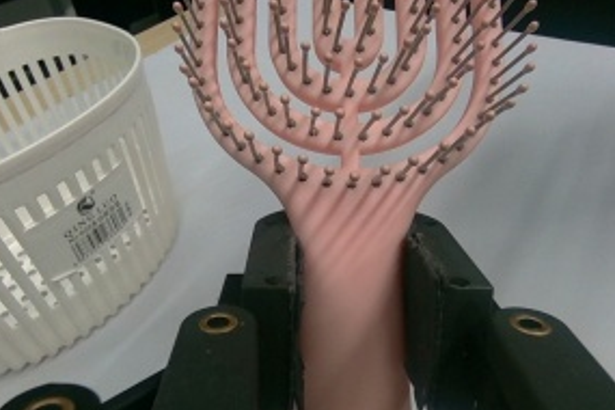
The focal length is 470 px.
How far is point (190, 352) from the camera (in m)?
0.06
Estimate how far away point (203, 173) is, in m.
0.31
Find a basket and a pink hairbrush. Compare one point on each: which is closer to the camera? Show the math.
Basket: pixel (14, 223), depth ~ 16.1 cm
Pink hairbrush: pixel (350, 201), depth ~ 8.2 cm
Depths: 8.2 < 16.1
Closer: pink hairbrush
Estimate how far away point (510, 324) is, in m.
0.07
